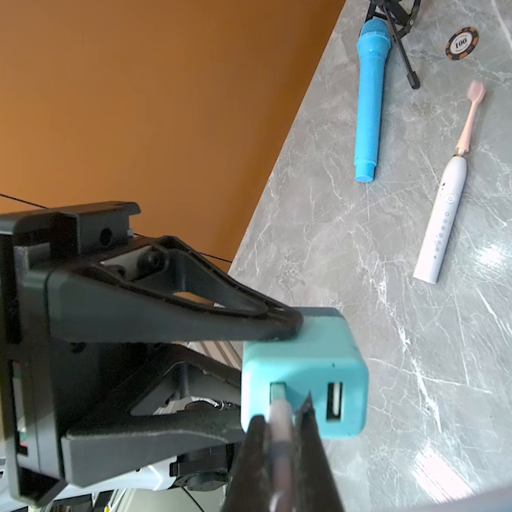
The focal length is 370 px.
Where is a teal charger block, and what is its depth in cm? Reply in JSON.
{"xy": [317, 365], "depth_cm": 11.3}
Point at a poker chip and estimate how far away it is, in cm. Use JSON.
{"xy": [462, 43], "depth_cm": 46.1}
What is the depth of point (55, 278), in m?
0.116
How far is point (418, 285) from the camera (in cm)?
42.1
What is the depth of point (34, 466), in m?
0.128
